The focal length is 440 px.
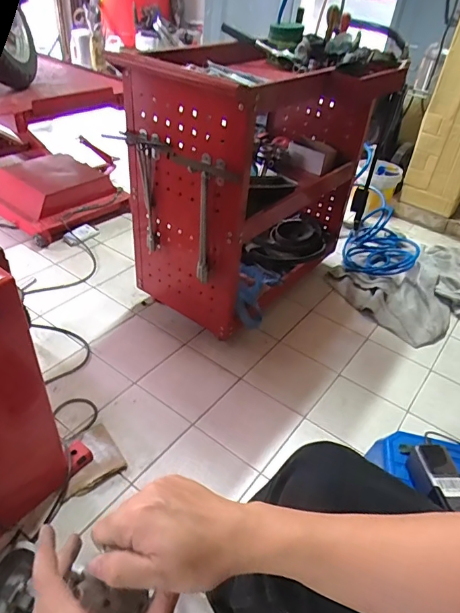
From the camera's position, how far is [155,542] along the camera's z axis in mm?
297

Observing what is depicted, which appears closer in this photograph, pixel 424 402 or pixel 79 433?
pixel 79 433

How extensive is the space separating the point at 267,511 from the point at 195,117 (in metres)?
0.846

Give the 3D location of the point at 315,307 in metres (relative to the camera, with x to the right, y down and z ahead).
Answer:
(0.295, 0.003, 1.521)

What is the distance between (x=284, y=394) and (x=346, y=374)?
0.213 m

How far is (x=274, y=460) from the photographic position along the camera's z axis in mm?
1023

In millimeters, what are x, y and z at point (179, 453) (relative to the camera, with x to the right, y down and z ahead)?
(-114, 334, 1004)

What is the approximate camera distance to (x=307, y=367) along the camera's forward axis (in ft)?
4.279

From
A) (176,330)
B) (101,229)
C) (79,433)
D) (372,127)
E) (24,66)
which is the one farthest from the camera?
(372,127)

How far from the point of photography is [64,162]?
2123mm

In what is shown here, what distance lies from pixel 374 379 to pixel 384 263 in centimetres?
64.0

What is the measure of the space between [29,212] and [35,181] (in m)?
0.596

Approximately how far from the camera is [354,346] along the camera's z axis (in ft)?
4.564

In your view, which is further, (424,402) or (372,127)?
(372,127)

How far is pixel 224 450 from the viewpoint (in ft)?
3.440

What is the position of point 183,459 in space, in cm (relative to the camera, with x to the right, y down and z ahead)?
(-10.4, 34.5, 99.6)

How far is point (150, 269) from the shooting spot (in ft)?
4.347

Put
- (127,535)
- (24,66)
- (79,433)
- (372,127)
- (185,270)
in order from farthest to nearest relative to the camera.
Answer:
(372,127) → (24,66) → (185,270) → (79,433) → (127,535)

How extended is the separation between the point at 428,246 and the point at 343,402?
3.487 ft

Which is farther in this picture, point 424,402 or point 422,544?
point 424,402

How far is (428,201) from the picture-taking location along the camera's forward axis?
213.3 centimetres

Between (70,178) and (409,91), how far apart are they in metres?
1.642

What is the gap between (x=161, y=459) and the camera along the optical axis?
0.976 metres
